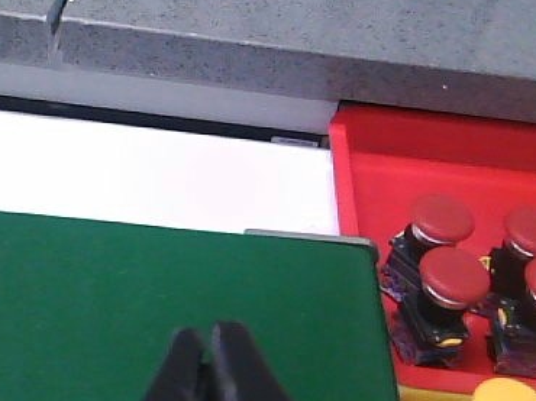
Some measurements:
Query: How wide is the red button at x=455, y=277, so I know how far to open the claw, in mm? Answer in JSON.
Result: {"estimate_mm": 36}
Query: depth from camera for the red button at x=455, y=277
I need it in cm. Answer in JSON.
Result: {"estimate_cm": 39.0}
